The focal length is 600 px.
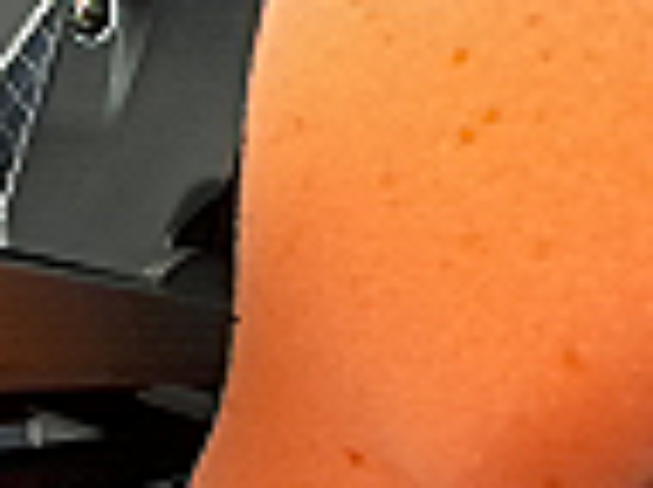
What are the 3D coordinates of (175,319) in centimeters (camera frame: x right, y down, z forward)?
(-4.8, 2.5, 20.0)

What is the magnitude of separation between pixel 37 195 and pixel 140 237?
124 millimetres

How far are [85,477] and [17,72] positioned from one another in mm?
994

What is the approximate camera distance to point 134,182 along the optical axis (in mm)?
526

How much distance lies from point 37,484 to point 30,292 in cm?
6.5

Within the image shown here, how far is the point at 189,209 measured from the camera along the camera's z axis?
0.468 metres

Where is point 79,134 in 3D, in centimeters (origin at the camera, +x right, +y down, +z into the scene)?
(-21.7, -9.7, 56.2)

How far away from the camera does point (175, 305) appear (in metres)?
0.199

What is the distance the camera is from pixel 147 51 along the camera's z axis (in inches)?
21.68

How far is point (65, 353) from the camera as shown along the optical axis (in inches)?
6.64

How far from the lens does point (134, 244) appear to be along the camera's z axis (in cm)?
51.1

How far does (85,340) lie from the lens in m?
0.174

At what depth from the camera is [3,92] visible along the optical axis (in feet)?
3.412

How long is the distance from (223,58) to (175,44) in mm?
54

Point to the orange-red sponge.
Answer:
(567, 250)
